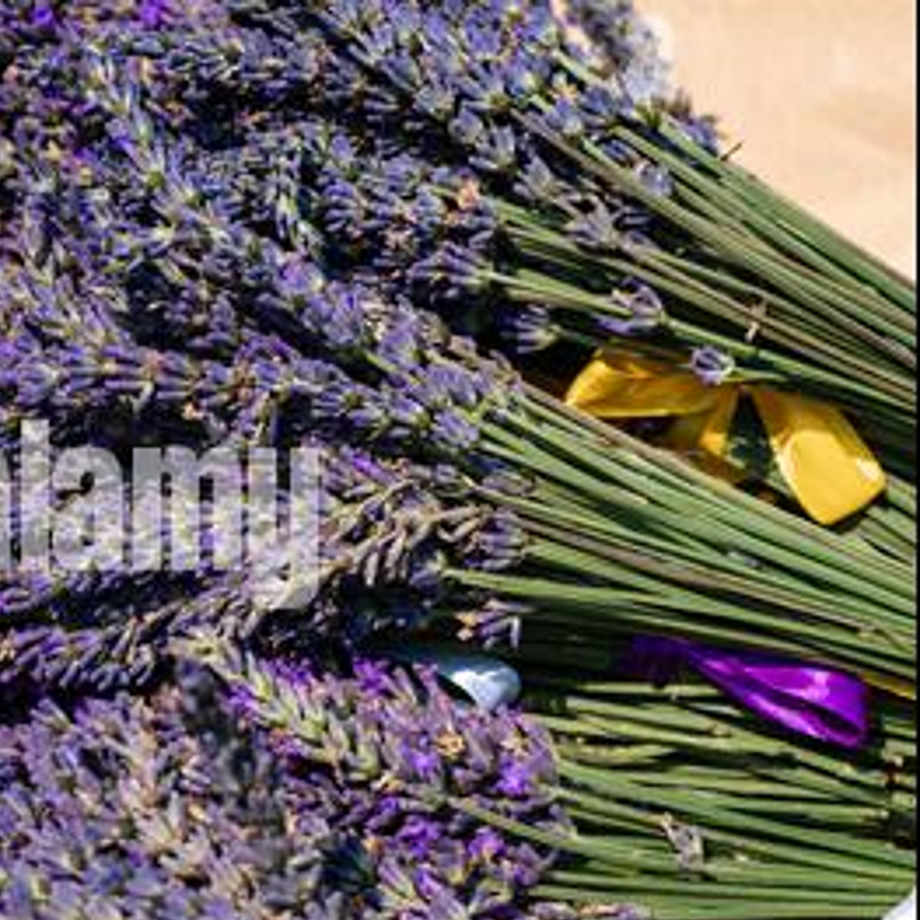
(1) wondering how long the yellow ribbon at (711, 421) is
[cm] Leave out the unit.
Solution: 7.1
(2) real length of the purple ribbon at (764, 687) (cm)? Leave out the unit.
Solution: 5.4
